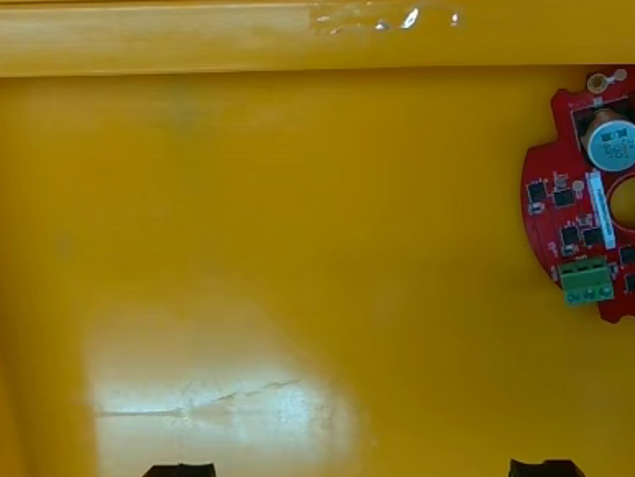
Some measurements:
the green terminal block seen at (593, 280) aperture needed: 1.6 cm
